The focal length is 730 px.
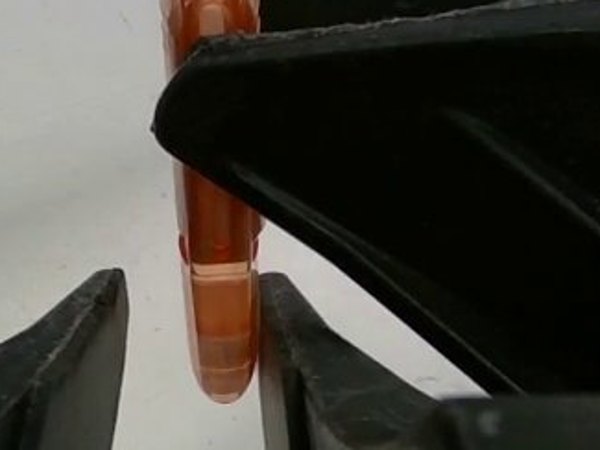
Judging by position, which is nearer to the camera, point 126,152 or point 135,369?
point 135,369

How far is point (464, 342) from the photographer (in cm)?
10.1

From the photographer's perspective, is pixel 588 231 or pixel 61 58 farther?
pixel 61 58

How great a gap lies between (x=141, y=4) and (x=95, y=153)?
0.130 meters

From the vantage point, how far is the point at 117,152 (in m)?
0.407

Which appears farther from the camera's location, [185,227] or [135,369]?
[135,369]

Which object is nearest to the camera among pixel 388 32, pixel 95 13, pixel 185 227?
pixel 388 32

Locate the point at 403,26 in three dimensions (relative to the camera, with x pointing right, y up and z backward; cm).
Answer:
(1.2, 2.4, -8.7)

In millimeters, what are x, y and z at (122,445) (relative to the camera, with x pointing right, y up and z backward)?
(-83, -103, -333)

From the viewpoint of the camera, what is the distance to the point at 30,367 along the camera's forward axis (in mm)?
95

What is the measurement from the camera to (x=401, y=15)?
11.2 centimetres

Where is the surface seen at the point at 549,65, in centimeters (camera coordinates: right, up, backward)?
(2.8, 1.8, -8.4)

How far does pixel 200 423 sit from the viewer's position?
0.360 metres

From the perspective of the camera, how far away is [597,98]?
0.085 meters

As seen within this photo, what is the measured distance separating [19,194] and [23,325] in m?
0.279

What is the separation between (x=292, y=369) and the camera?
99 millimetres

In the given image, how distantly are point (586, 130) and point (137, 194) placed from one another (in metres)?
0.338

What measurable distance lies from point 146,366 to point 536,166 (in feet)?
0.976

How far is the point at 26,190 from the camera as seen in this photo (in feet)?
1.199

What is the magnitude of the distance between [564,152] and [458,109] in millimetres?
14

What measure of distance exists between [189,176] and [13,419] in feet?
0.133

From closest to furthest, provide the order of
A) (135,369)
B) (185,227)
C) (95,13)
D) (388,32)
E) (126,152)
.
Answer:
(388,32) → (185,227) → (135,369) → (126,152) → (95,13)

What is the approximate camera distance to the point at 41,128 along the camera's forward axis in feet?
1.271
